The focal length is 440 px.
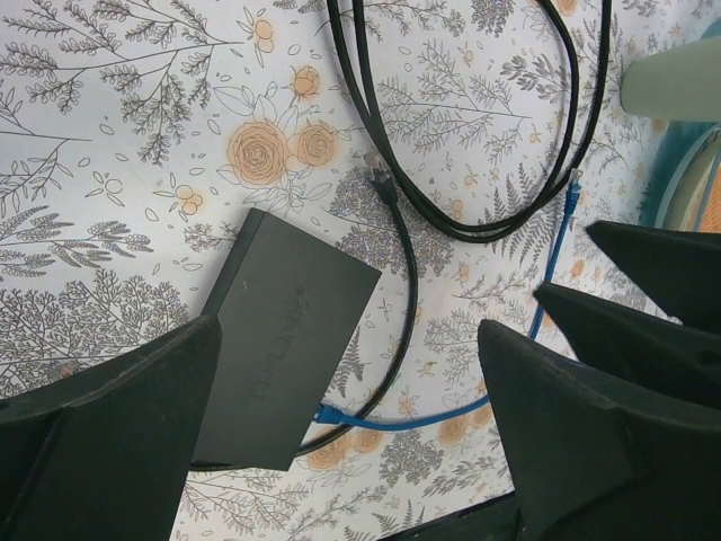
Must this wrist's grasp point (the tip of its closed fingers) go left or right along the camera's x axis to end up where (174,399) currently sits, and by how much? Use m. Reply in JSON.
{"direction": "left", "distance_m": 0.045}

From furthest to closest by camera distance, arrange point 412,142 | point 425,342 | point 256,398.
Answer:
point 425,342
point 412,142
point 256,398

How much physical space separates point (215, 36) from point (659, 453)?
0.273 metres

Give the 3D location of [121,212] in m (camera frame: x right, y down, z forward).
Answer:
(-0.128, -0.034, 0.243)

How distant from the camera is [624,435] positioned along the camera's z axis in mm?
70

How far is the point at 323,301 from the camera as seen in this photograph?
298 millimetres

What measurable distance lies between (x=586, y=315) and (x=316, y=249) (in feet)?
0.521

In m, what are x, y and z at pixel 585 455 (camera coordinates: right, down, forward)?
(0.044, 0.034, 0.082)

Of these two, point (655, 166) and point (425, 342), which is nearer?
point (425, 342)

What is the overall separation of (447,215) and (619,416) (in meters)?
0.295

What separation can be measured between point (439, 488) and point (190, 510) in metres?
0.259

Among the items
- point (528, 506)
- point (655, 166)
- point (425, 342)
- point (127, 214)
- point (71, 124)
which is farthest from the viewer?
point (655, 166)

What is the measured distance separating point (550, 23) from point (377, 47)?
0.188 m

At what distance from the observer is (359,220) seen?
327mm

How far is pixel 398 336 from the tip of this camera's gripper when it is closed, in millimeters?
231

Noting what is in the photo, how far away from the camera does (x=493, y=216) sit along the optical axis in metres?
0.403

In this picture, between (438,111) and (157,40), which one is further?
(438,111)

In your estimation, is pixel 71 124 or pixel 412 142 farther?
pixel 412 142

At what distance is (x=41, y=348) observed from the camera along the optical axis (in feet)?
0.780

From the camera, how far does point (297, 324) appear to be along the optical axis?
29.0 centimetres

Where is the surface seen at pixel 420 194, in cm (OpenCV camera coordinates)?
(5.3, -6.1, 33.8)

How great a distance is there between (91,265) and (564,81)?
42.2cm

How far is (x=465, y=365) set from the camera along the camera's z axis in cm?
43.1

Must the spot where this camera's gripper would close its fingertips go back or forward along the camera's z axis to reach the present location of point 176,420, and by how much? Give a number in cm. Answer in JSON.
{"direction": "back", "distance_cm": 3.5}

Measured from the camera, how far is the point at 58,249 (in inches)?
9.11

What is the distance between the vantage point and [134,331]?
0.858 ft

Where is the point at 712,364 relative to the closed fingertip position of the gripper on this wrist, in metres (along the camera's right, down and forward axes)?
(0.148, 0.019, 0.028)
